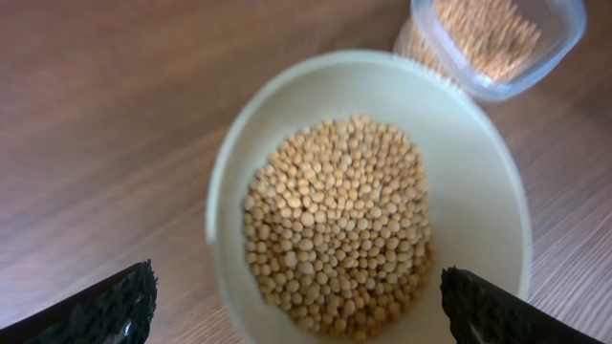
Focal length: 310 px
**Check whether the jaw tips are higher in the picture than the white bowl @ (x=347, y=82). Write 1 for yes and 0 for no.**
0.

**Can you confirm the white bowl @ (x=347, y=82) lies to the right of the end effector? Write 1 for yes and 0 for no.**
1

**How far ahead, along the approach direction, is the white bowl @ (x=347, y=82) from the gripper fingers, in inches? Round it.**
I'd say 4in.

